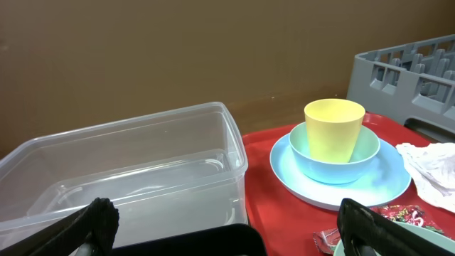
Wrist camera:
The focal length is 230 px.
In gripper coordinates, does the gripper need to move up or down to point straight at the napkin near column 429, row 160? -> down
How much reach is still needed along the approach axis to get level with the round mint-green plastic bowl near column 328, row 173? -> roughly 17.6 cm
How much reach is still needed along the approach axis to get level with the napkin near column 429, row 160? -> roughly 17.4 cm
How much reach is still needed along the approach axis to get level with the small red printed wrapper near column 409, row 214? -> roughly 12.0 cm
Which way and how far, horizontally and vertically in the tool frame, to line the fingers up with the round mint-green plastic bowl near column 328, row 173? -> 13.2 cm to the right, 11.3 cm down
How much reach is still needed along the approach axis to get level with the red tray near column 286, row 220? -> roughly 13.3 cm
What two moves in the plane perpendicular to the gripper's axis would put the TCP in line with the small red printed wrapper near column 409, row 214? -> 20.7 cm to the right, 12.9 cm down
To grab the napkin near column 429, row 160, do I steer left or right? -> right
